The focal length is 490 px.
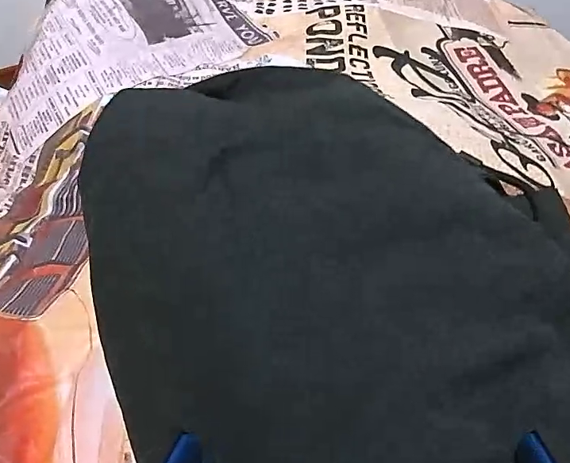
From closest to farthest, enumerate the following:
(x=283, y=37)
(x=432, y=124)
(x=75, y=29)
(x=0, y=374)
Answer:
(x=0, y=374), (x=432, y=124), (x=75, y=29), (x=283, y=37)

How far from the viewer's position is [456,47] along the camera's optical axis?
1.782 feet

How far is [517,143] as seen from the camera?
1.392ft

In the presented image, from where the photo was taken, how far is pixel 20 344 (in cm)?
24.4

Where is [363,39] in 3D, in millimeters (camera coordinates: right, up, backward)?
(80, 219, -517)

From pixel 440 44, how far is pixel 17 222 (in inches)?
19.18

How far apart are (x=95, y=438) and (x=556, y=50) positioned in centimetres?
71.7

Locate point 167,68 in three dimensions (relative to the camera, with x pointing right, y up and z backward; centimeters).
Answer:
(-12.0, 16.5, -46.3)

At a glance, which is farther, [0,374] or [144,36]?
[144,36]

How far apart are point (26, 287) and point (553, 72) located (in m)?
0.65

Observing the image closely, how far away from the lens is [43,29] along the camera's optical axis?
471mm

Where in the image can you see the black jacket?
(344,316)

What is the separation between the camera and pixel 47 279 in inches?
11.71

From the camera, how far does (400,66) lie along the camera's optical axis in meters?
0.51

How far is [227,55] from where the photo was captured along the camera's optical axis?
1.666ft

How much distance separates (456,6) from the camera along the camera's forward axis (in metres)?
0.59

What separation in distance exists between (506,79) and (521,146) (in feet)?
0.51

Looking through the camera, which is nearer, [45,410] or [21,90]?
[45,410]
